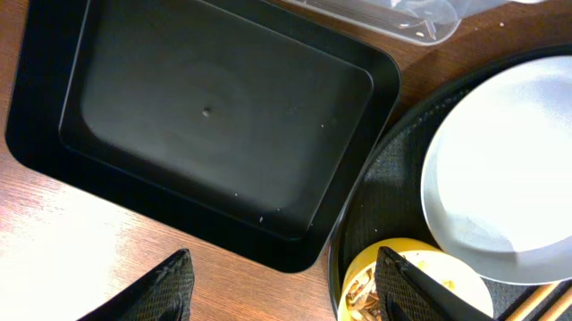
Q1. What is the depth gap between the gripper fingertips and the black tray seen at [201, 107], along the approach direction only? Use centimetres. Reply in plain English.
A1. Around 17.9 centimetres forward.

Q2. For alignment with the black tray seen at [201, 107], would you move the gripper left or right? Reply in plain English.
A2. Left, as far as I can tell.

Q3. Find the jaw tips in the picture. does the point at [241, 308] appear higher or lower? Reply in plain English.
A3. In the picture, the point at [241, 308] appears lower than the jaw tips.

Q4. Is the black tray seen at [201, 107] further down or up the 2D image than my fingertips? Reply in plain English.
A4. The black tray seen at [201, 107] is further up in the 2D image.

